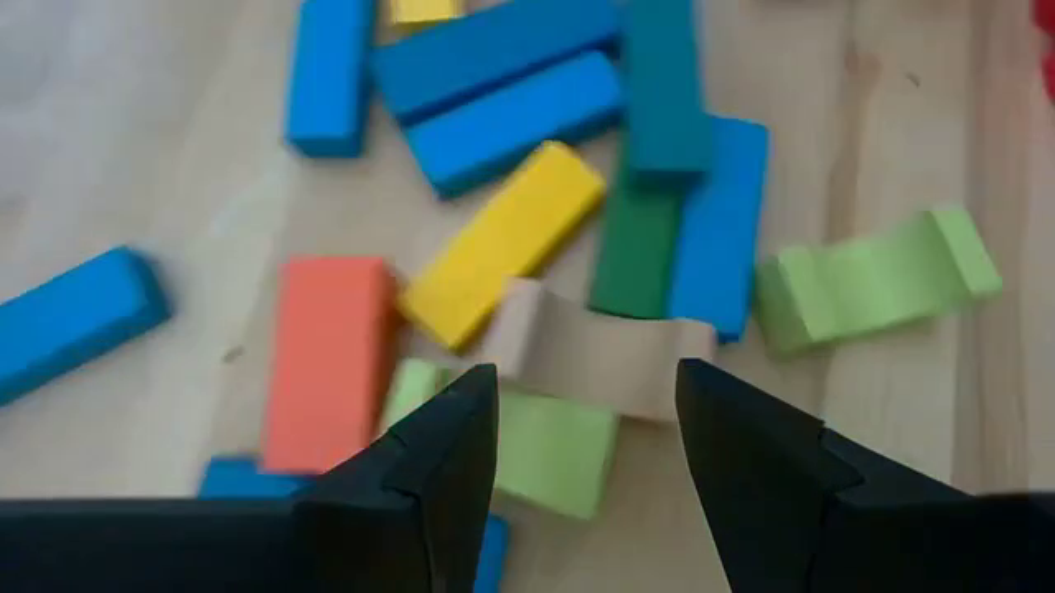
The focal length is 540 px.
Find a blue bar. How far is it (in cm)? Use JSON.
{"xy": [722, 205], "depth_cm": 17.4}
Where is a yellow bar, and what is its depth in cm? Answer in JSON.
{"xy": [551, 195], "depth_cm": 17.5}
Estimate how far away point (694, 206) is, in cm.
17.3
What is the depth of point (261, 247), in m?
0.185
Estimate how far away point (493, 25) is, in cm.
19.2
